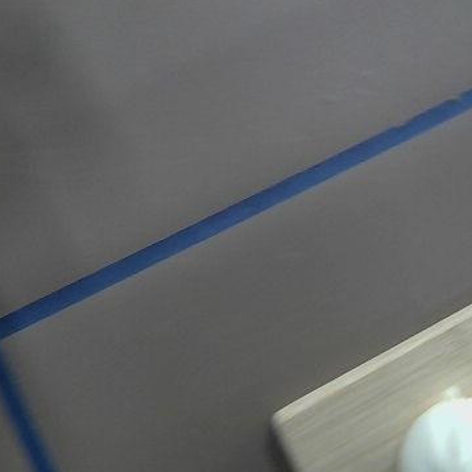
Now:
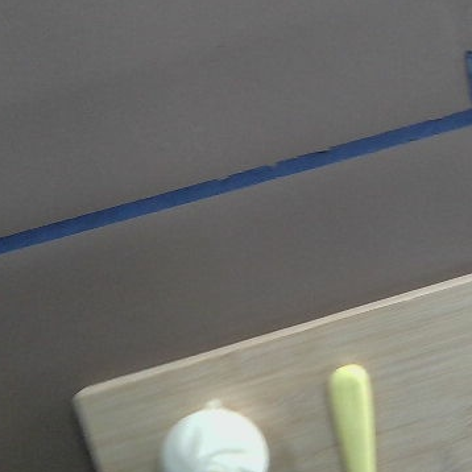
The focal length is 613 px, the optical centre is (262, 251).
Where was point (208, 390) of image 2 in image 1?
[436, 379]
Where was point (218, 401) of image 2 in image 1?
[455, 389]
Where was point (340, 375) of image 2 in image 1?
out of view
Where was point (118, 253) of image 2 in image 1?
[292, 238]
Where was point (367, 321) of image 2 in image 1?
out of view
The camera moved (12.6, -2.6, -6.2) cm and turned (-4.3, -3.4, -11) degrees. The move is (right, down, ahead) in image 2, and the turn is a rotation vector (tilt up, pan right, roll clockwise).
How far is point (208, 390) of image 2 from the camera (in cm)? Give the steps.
Same point in image 1: (436, 379)
Lens distortion: small
Corrected for the turn = (436, 379) rotated by (4.3, 3.4, 11) degrees = (449, 368)
Parallax in x = 449 - 208 = 241 px
Pixels from centre = 449 - 262 = 187 px
Depth = (focal length * move right - pixels from centre * move ahead) / parallax = (613 * 12.6 - 187 * (-6.2)) / 241 = (7723.8 - (-1159.4)) / 241 = 8883.2 / 241 = 36.9 cm
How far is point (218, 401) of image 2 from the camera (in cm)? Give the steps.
Same point in image 1: (455, 389)
Lens distortion: small
Corrected for the turn = (455, 389) rotated by (4.3, 3.4, 11) degrees = (466, 381)
Parallax in x = 466 - 218 = 248 px
Pixels from centre = 466 - 262 = 204 px
Depth = (focal length * move right - pixels from centre * move ahead) / parallax = (613 * 12.6 - 204 * (-6.2)) / 248 = (7723.8 - (-1264.8)) / 248 = 8988.6 / 248 = 36.2 cm
